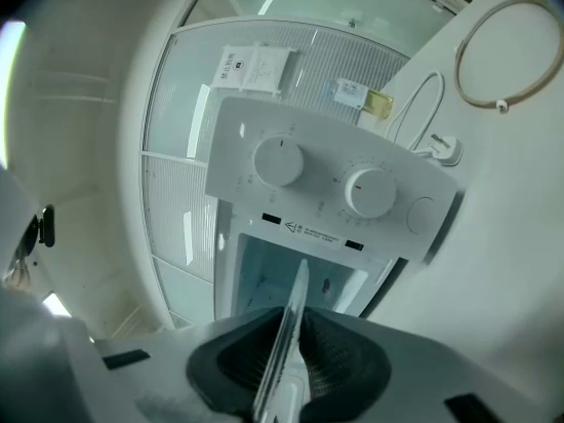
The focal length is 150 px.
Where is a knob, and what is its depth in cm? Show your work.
Pixel: (278, 163)
Opposite edges: (253, 162), (304, 162)
Apparent size = 304 - 253 = 51 px
True size ≈ 4.0 cm
Depth = focal length × true size / apparent size = 150 × 4.0 / 51 = 11.8 cm
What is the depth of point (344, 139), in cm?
11.1
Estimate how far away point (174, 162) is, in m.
0.960
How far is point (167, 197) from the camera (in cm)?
109.5
